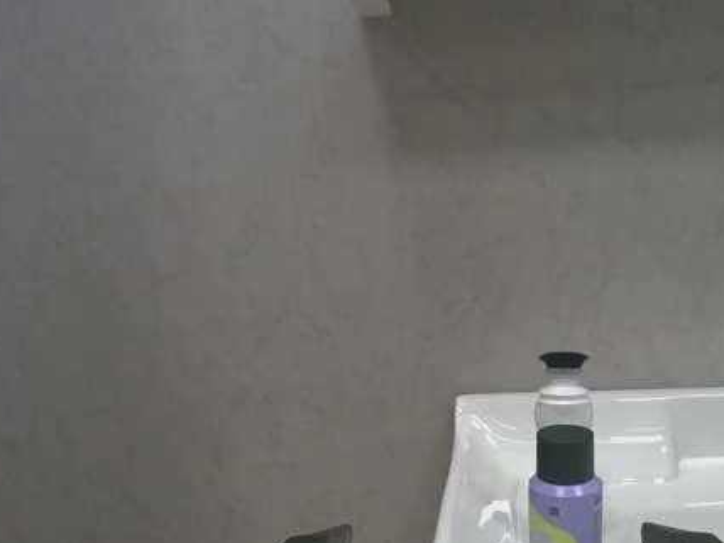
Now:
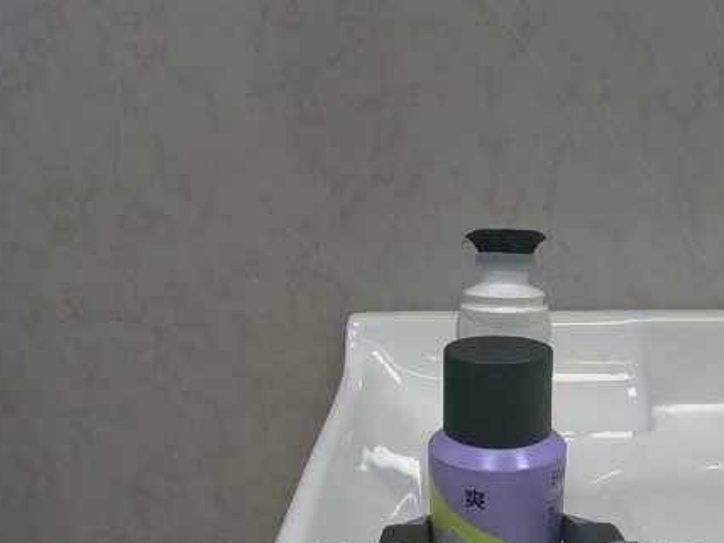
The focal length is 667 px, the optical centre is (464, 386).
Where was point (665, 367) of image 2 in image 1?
[688, 431]
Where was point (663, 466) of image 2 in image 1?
[684, 502]
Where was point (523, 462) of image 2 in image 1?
[579, 492]
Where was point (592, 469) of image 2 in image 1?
[634, 504]
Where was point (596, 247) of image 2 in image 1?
[633, 344]
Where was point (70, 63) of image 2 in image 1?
[273, 236]
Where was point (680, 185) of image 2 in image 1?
[694, 298]
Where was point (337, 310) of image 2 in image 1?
[448, 393]
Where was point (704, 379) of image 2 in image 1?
[719, 439]
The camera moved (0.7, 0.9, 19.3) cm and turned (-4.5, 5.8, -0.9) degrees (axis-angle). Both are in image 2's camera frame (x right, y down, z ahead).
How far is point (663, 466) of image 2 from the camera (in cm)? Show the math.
In image 1: (684, 502)
Lens distortion: small
Without the rotation = (684, 502) rotated by (4.5, -5.8, 0.9) degrees = (608, 449)
Parallax in x = 608 - 663 = -55 px
Pixels from centre = 608 - 464 = 144 px
Depth = (focal length * move right - pixels from centre * move ahead) / parallax = (667 * 0.7 - 144 * 19.3) / (-55) = (466.9 - 2779.2) / (-55) = -2312.3 / (-55) = 42.0 cm
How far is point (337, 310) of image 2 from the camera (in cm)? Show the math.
In image 1: (448, 393)
Lens distortion: small
Without the rotation = (448, 393) rotated by (4.5, -5.8, 0.9) degrees = (380, 340)
Parallax in x = 380 - 337 = 43 px
Pixels from centre = 380 - 464 = -84 px
Depth = (focal length * move right - pixels from centre * move ahead) / parallax = (667 * 0.7 - (-84) * 19.3) / 43 = (466.9 - (-1621.2)) / 43 = 2088.1 / 43 = 48.6 cm
